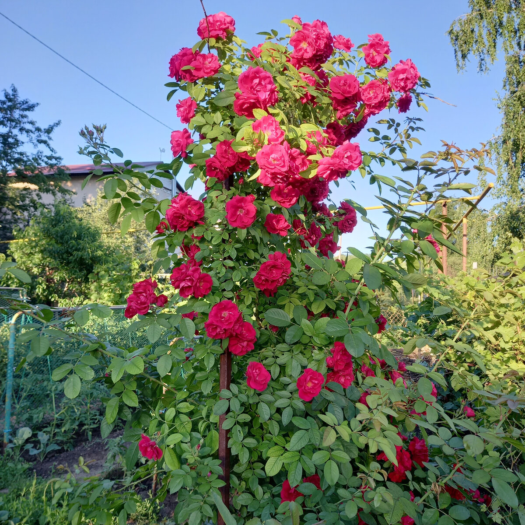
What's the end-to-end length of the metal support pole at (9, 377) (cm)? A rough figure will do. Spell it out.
One hundred twelve centimetres
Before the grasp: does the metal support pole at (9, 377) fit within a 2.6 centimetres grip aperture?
No
